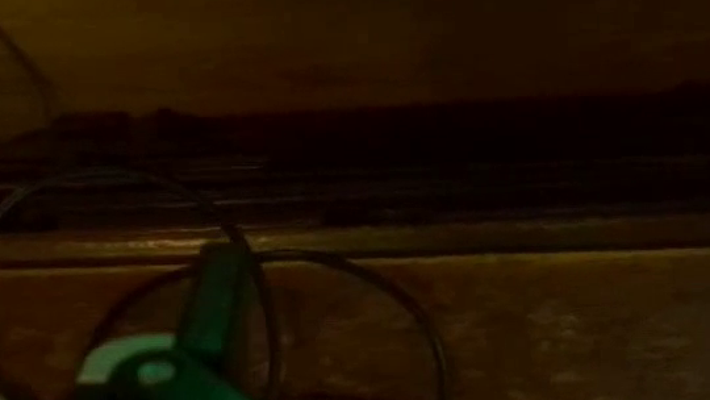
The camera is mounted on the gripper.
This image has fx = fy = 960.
Operator: From this vantage point, how far off is pixel column 95, row 103?
Robot: About 4.1 ft
Operator: Tell me how far into the scene pixel column 406, row 76 sits, measured from the camera.
Robot: About 4.0 ft
Operator: Determine whether pixel column 182, row 398 or pixel column 706, row 67 is closer to the camera.
Robot: Pixel column 182, row 398
Operator: In this picture, how far from the camera is pixel column 318, row 82?
Robot: About 4.1 ft
Operator: As seen in the photo, which lies farther from the camera: pixel column 200, row 23 or pixel column 54, row 226?
Robot: Pixel column 200, row 23
Operator: Say how far pixel column 200, row 23 is from pixel column 406, row 76.
Robot: About 0.9 ft
